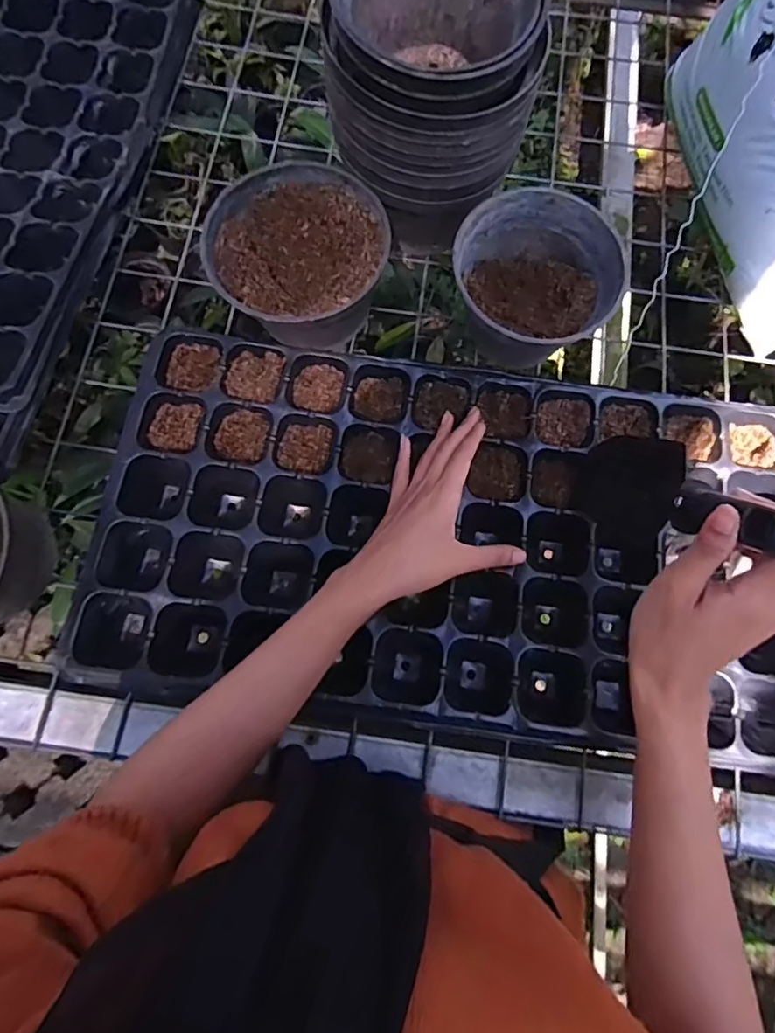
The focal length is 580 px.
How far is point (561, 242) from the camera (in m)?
0.413
